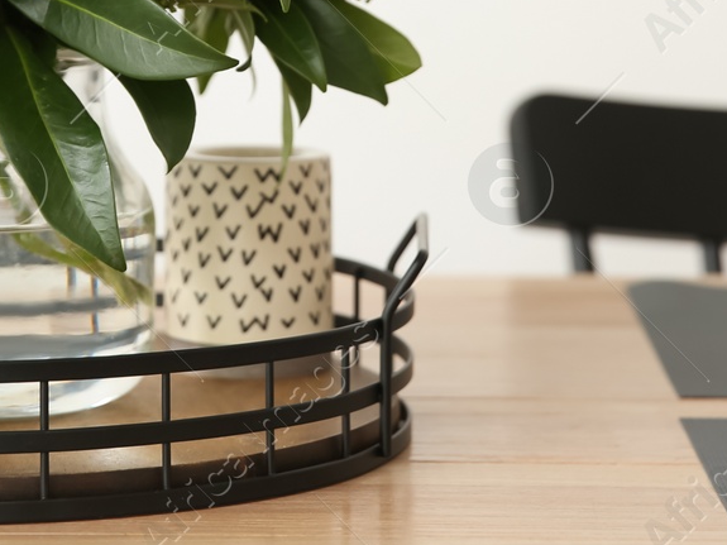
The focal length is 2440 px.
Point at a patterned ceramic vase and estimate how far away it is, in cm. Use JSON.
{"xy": [248, 245], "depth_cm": 105.1}
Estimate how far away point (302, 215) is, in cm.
105.6
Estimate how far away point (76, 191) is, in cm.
88.3
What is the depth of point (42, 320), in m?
0.933
